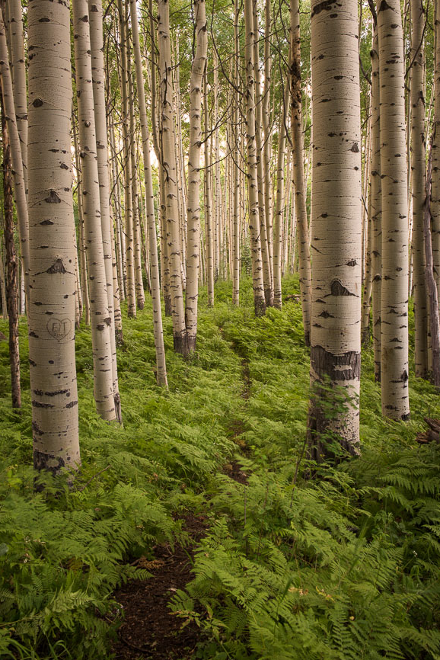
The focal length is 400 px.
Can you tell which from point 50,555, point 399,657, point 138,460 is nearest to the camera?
point 399,657

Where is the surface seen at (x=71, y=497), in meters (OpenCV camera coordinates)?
(-1.03, 1.16, 2.80)

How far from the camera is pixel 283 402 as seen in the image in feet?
17.5

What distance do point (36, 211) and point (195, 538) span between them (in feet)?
8.45

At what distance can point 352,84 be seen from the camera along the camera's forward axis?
3.11 m

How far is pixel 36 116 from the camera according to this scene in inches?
105

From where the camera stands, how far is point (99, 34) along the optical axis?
494 centimetres

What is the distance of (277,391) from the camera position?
6033 millimetres

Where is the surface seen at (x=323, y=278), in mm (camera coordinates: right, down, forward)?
(847, -421, 3253)

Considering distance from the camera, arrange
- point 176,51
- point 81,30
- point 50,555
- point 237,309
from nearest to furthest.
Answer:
1. point 50,555
2. point 81,30
3. point 237,309
4. point 176,51

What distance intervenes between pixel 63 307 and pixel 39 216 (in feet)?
2.15

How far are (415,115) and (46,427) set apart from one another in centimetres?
637

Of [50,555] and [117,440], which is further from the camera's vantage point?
[117,440]

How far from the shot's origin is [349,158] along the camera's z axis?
123 inches

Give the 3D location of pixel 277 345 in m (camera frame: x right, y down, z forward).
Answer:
(1.30, 0.35, 9.05)

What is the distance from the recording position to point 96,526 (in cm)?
248

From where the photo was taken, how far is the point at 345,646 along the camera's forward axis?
5.50ft

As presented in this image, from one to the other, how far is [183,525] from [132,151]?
10.4m

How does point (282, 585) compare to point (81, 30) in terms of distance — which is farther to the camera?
point (81, 30)

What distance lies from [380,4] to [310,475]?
4.84m

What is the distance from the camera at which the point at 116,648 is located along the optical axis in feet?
6.53

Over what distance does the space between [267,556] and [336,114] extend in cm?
317

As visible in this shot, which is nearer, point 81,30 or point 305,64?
point 81,30
